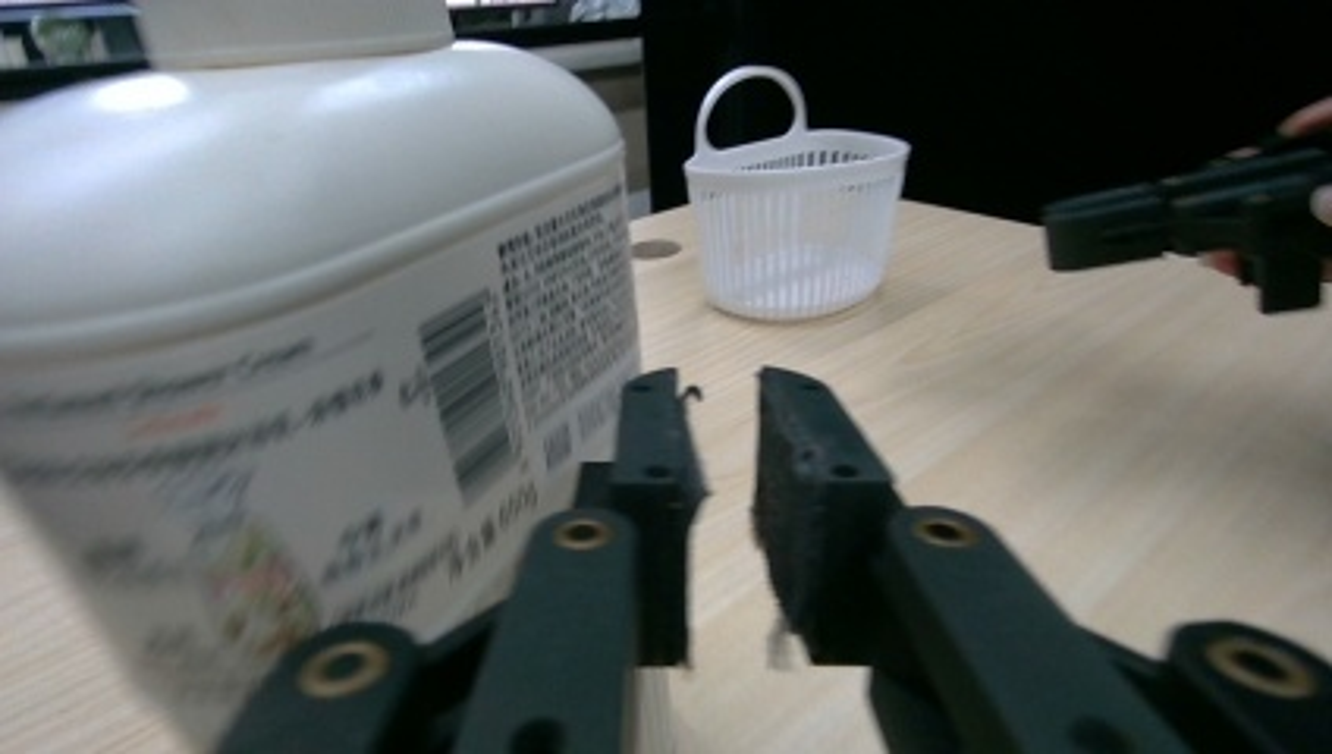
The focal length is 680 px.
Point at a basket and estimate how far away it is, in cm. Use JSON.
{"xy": [796, 193], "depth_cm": 38.3}
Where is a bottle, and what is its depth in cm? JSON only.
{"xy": [322, 322], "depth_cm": 7.8}
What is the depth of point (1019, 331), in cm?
41.2
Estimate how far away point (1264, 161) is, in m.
0.262
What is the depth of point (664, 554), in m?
0.078
